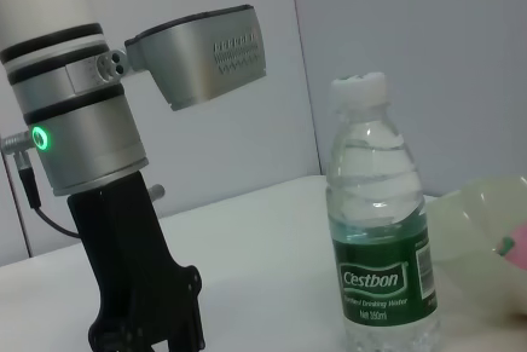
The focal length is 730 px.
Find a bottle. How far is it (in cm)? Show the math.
Pixel: (376, 202)
Endpoints: (331, 225), (424, 214)
Size in the image = sqrt((424 - 331)**2 + (225 - 214)**2) = 94 px
Real size ~ 5.6 cm
Depth = focal length * real size / size in the image = 730 * 5.6 / 94 = 43.5 cm
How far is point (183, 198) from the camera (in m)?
0.924
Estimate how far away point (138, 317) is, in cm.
39.1
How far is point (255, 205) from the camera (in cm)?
89.2
